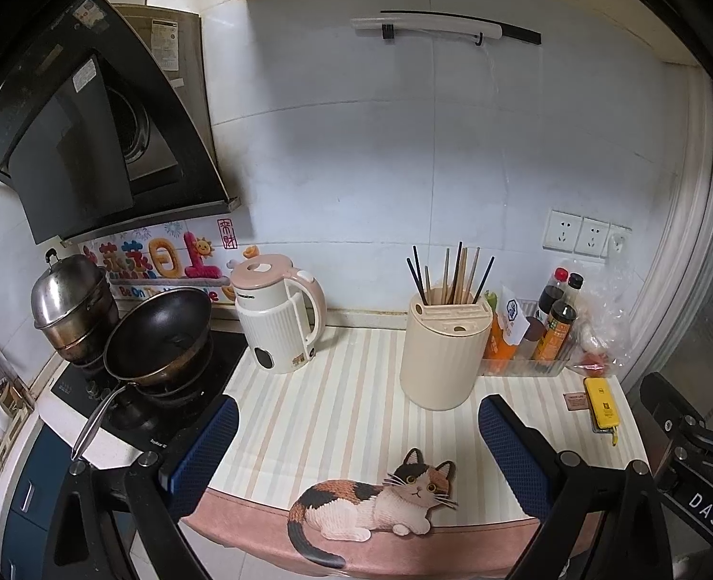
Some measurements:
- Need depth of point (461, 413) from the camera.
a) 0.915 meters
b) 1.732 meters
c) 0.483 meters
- c) 0.483 meters
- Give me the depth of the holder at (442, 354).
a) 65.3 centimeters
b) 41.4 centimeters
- b) 41.4 centimeters
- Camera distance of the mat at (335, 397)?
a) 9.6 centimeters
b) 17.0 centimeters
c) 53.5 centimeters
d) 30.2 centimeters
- c) 53.5 centimeters
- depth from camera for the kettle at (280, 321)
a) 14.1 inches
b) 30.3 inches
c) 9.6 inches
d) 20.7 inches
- d) 20.7 inches
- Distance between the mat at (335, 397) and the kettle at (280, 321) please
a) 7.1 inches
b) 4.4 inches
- a) 7.1 inches
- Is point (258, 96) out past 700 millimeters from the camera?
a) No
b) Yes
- a) No
